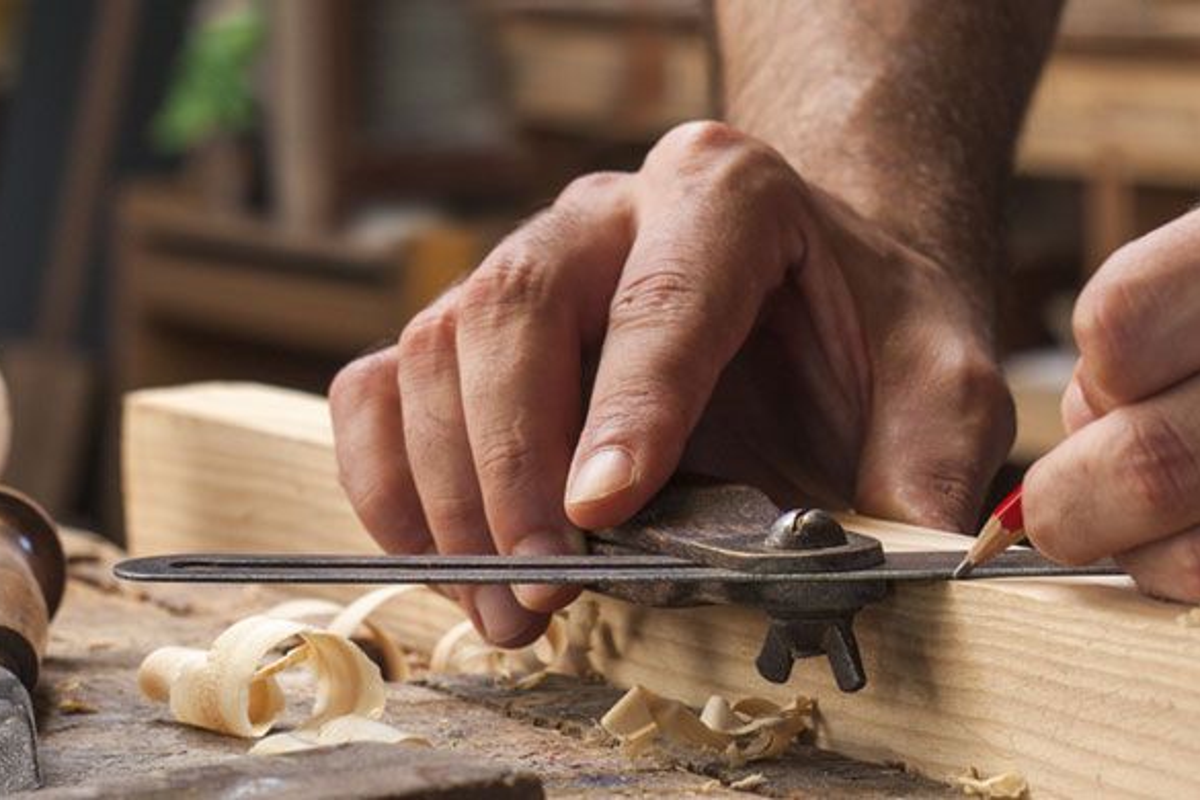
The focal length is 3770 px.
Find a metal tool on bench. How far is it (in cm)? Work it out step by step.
Location: (669, 567)
Edges: (115, 567), (1108, 567)
Apparent size = 1108 - 115 = 993 px
Real size ≈ 16.9 cm
Distance = focal length · real size / apparent size = 3770 · 16.9 / 993 = 64.2 cm
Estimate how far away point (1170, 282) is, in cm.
58.9
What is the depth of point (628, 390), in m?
0.685
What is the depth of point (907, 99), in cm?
84.8
